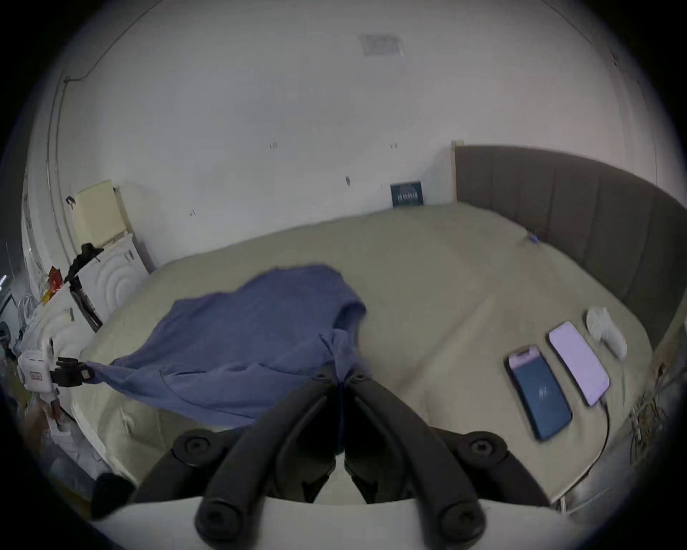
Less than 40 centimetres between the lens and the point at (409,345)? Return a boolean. true
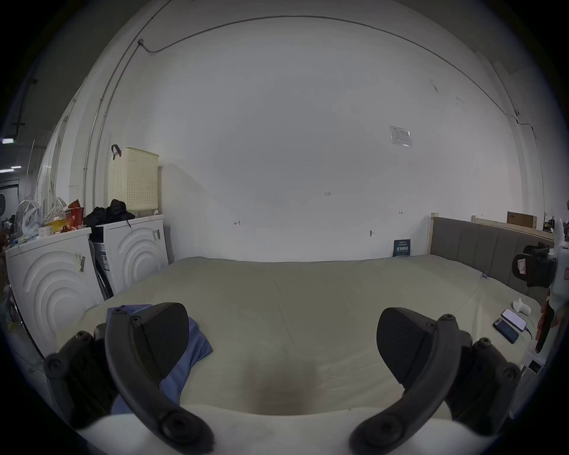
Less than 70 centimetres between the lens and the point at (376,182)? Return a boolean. false
